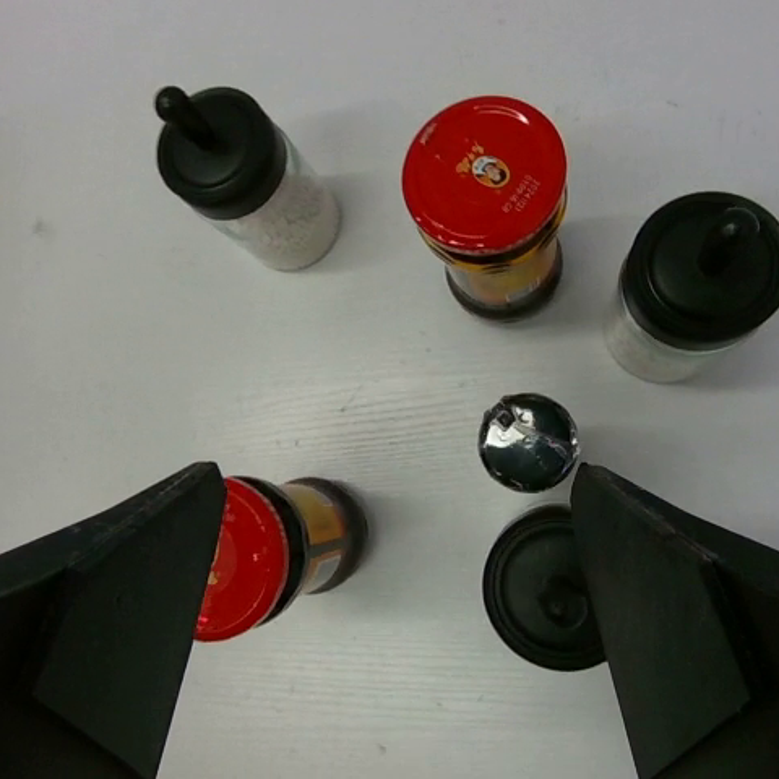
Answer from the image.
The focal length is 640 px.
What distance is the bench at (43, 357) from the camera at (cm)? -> 44.8 cm
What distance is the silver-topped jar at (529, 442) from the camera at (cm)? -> 25.9 cm
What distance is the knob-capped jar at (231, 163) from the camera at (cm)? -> 30.7 cm
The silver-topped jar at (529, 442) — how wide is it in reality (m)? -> 0.039 m
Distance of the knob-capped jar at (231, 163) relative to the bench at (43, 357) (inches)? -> 9.3 in
